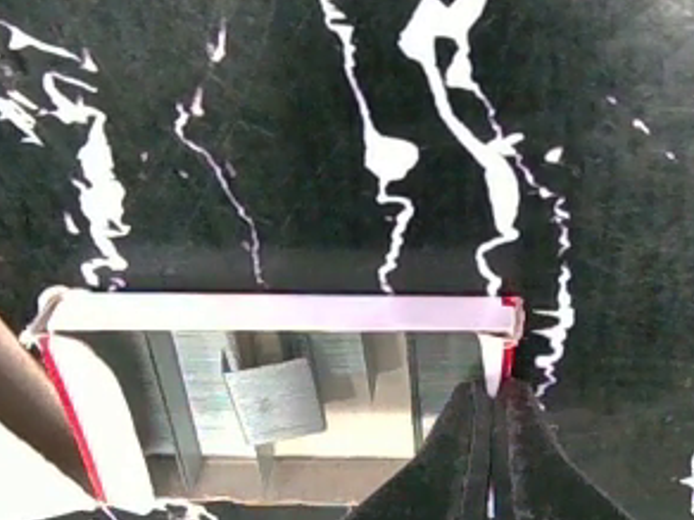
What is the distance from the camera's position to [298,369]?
0.484 feet

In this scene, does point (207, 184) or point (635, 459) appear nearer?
point (207, 184)

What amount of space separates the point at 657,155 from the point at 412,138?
0.03 metres

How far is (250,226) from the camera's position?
5.30 inches

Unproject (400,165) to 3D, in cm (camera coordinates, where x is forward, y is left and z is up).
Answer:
(12.5, -0.7, 1.3)

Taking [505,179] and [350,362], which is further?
[350,362]

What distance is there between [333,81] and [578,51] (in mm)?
31

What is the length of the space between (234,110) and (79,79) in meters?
0.02

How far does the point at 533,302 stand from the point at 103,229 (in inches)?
2.45

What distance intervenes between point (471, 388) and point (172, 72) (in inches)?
2.41

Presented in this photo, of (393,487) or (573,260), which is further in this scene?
(573,260)

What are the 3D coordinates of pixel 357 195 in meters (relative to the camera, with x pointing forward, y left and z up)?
(0.129, -0.002, 0.009)

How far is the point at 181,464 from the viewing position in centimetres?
16.0

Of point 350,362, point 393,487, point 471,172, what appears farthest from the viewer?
point 350,362

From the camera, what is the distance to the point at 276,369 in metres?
0.15

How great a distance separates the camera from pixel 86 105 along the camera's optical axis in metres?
0.13

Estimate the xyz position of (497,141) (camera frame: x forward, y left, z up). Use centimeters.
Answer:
(12.1, -2.0, 1.6)

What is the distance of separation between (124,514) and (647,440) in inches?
3.77

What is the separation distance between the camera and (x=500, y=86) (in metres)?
0.12

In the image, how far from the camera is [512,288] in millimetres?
136

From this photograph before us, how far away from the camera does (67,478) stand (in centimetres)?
15.8

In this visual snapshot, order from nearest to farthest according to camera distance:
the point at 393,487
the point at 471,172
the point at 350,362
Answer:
the point at 393,487, the point at 471,172, the point at 350,362

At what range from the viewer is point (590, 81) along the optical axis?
0.375ft
